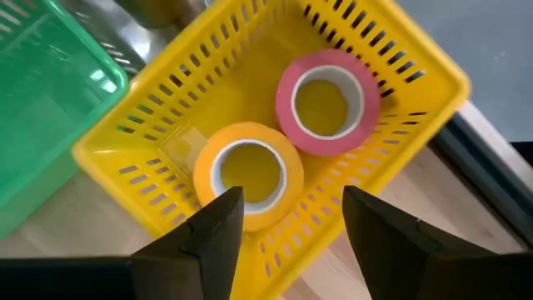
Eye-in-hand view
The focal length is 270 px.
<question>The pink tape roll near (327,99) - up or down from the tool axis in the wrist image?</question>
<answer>up</answer>
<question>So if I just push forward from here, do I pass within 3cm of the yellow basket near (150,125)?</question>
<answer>no</answer>
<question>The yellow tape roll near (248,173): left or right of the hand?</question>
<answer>left</answer>
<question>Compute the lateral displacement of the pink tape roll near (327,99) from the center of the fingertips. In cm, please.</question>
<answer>right: 2.5cm</answer>
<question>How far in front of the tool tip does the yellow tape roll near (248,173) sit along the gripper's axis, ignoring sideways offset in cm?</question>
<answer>6.0cm</answer>
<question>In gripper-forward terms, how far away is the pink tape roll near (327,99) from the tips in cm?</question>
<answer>7.9cm</answer>
